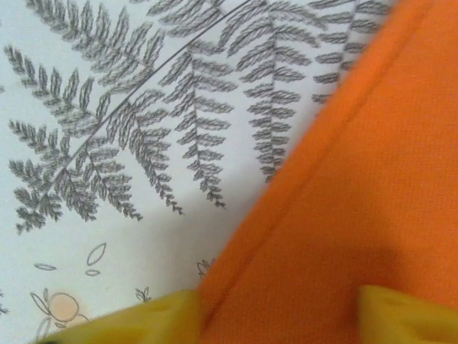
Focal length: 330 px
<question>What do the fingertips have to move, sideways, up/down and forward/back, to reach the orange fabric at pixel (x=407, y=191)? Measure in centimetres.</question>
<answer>Right: 3.5 centimetres / up: 3.1 centimetres / forward: 1.0 centimetres.</answer>
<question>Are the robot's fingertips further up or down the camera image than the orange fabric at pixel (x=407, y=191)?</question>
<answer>Down.</answer>
